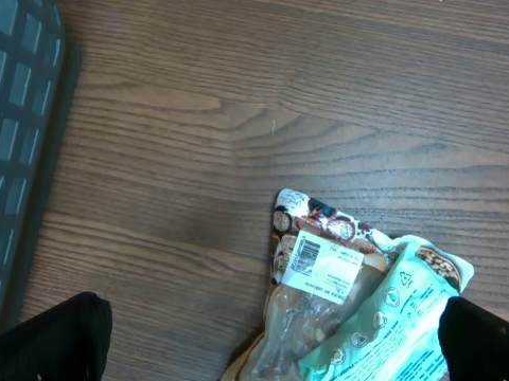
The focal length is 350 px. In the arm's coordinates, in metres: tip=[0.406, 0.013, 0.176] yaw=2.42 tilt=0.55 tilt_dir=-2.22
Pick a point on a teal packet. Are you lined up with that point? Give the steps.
Teal packet: pixel (383, 347)
Going straight down, the gripper lands at: (278, 258)
Error right in the image ≈ 0.069 m
Error up in the image ≈ -0.054 m
Image right, in the arm's axes = (cos(yaw), sin(yaw)) = (cos(2.42), sin(2.42)) = (-0.751, 0.661)
Image up, in the arm's axes = (-sin(yaw), cos(yaw)) = (-0.661, -0.751)
Move = error right · image right + error up · image up = 0.069 · (-0.751, 0.661) + (-0.054) · (-0.661, -0.751) = (-0.016, 0.086) m
New position = tip + move = (0.406, 0.013) + (-0.016, 0.086) = (0.390, 0.099) m
Distance to move = √((-0.016)² + 0.086²) = 0.087 m
Lined up (within 0.02 m)? 0.087 ≥ 0.02, so no
